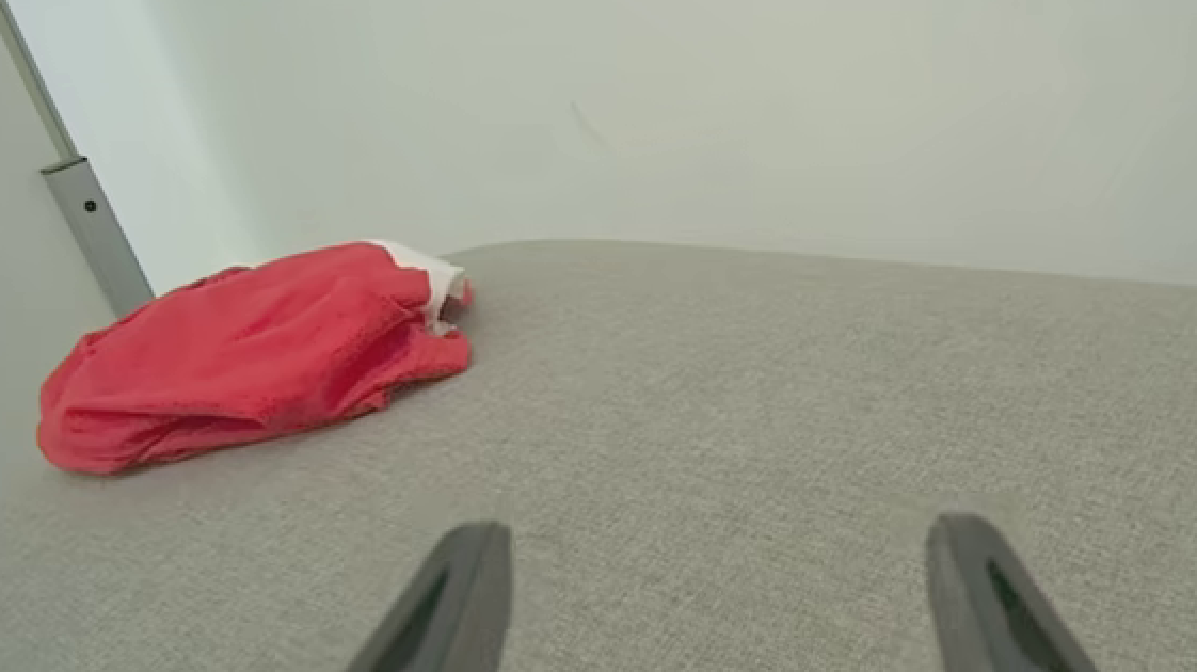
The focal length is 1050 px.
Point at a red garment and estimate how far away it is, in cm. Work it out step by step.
Position in the image: (274, 348)
Endpoints: (41, 400), (426, 313)
Size in pixels = sqrt((426 - 41)**2 + (400 - 313)**2) = 395 px
Actual size ~ 16.1 cm
Distance from the camera = focal length * actual size / size in pixels = 1050 * 16.1 / 395 = 42.8 cm
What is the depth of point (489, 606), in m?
0.097
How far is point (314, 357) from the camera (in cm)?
39.4
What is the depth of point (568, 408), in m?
0.376
